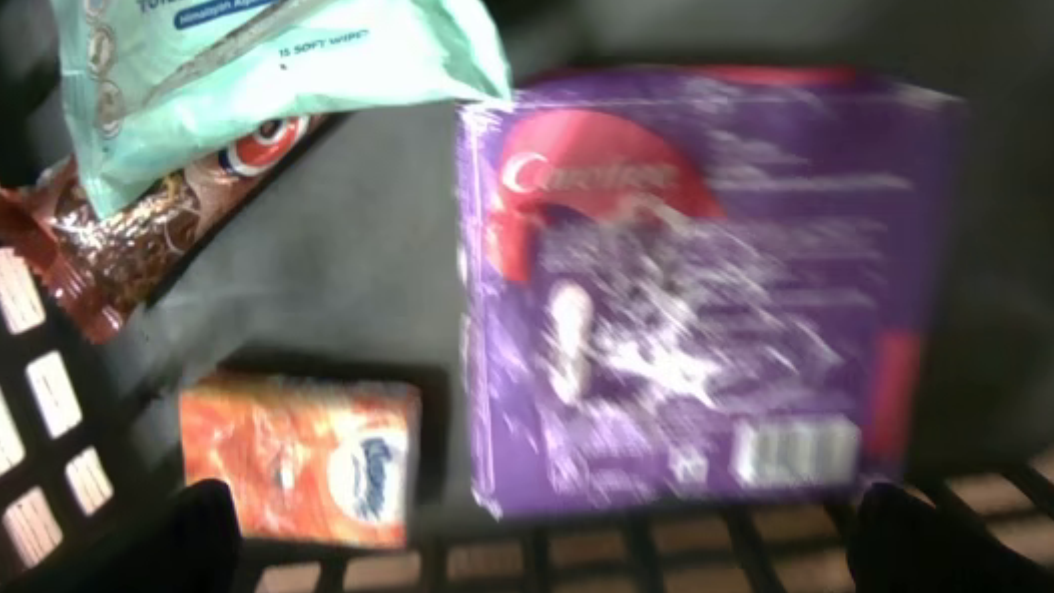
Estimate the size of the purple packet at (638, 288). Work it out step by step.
Physical size: about 12.1 cm
Opposite edges: (469, 296), (931, 276)
Size in the image = sqrt((931 - 469)^2 + (296 - 276)^2) = 462 px
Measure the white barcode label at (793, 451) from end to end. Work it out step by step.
Physical size: about 3.5 cm
Opposite edges: (734, 451), (856, 451)
Size in the image = 856 - 734 = 122 px
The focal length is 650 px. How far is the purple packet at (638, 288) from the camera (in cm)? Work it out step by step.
Depth = focal length * physical size / size in the image = 650 * 12.1 / 462 = 17.0 cm
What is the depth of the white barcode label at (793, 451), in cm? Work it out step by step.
Depth = focal length * physical size / size in the image = 650 * 3.5 / 122 = 18.6 cm
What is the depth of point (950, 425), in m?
0.233
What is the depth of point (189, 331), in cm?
22.6
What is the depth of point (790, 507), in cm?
22.9
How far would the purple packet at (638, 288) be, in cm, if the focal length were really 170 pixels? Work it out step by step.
Depth = focal length * physical size / size in the image = 170 * 12.1 / 462 = 4.5 cm
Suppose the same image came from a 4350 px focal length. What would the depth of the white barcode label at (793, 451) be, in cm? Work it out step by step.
Depth = focal length * physical size / size in the image = 4350 * 3.5 / 122 = 124.8 cm
